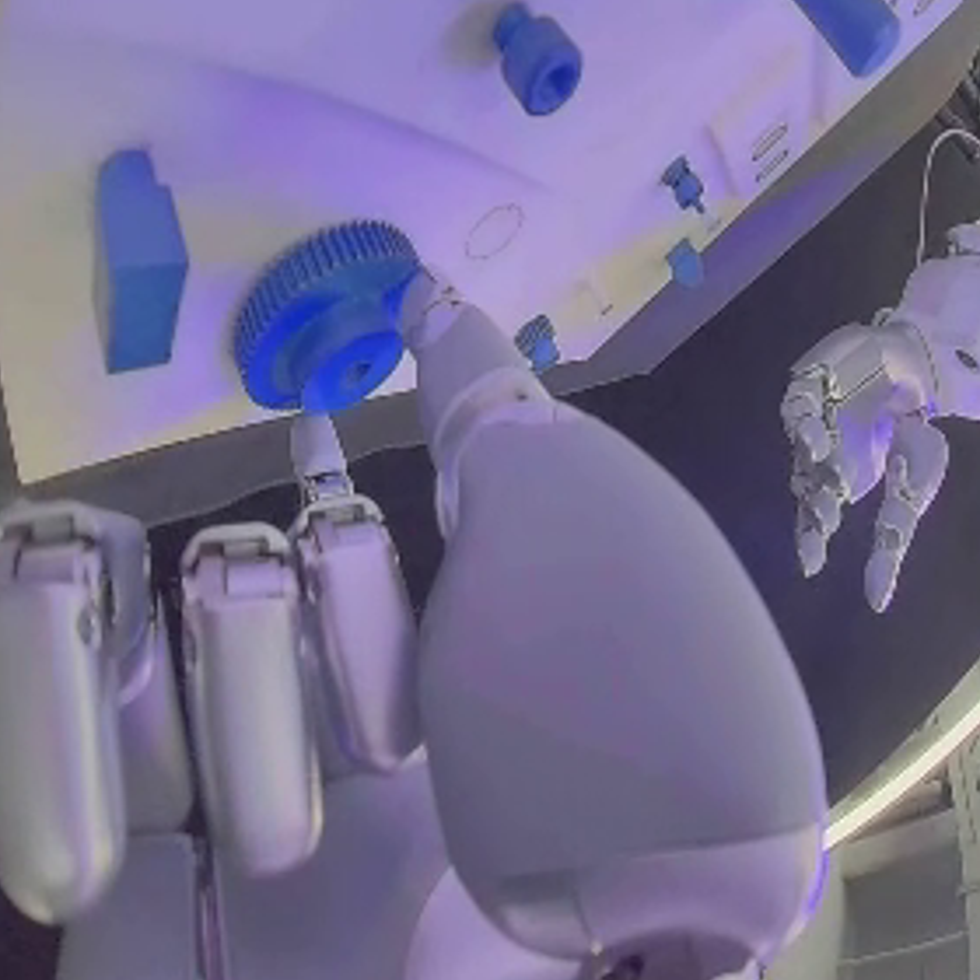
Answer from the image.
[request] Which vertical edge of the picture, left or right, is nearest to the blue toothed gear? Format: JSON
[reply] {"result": "left"}
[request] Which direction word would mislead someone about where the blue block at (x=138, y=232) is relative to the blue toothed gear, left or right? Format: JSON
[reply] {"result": "right"}
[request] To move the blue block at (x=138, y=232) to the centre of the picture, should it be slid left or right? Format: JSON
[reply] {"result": "right"}
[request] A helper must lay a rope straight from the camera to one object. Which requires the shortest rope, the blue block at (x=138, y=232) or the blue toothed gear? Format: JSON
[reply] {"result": "the blue block"}
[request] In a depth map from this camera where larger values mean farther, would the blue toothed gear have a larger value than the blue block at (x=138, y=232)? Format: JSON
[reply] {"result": "yes"}
